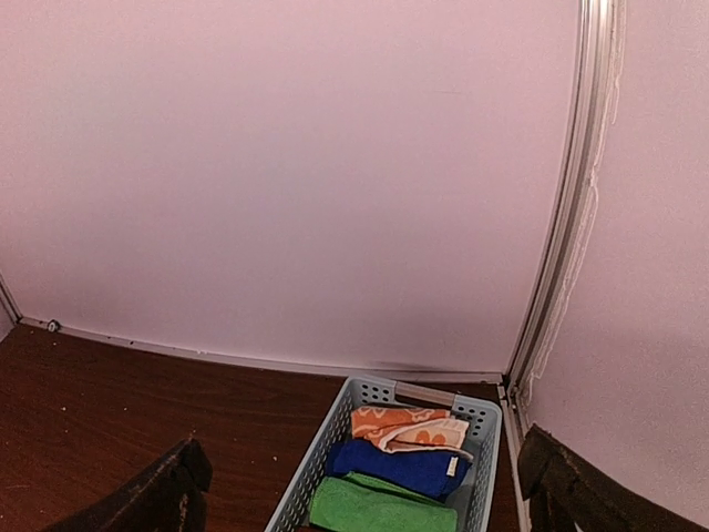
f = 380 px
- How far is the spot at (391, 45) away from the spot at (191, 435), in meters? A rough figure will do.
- They're about 0.59 m apart.
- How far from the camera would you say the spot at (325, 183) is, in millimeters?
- The camera is 463 mm from the spot at (325, 183).
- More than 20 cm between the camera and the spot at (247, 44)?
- Yes.
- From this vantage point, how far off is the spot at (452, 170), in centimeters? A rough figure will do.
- About 44 cm from the camera.
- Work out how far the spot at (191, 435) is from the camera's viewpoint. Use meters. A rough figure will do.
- The depth is 0.49 m.
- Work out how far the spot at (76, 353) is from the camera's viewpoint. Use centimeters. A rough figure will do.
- The camera is 61 cm from the spot at (76, 353).
